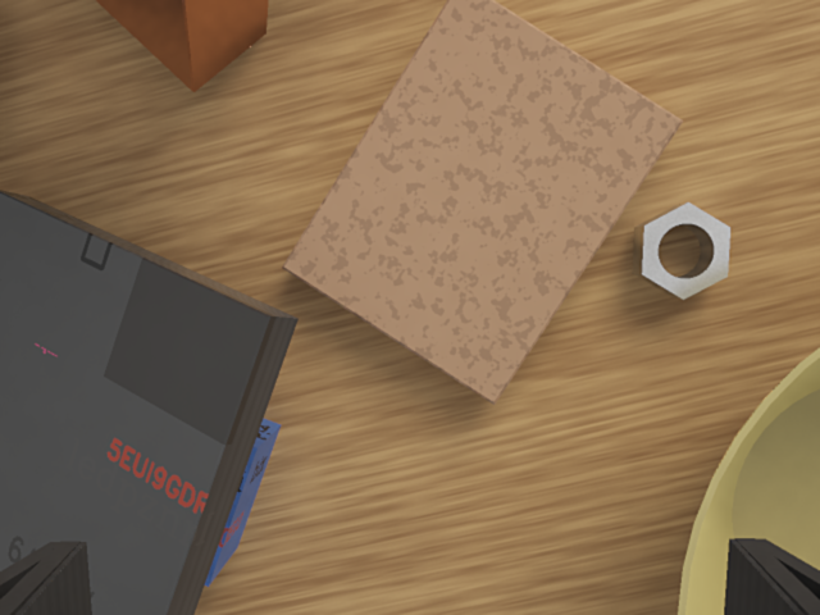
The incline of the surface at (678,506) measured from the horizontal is 0°.
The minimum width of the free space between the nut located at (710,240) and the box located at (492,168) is 0.8 cm.
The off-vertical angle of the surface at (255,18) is 0°.
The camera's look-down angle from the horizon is 84°.
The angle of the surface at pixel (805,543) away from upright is 90°.
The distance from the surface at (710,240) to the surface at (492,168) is 7.0 cm.
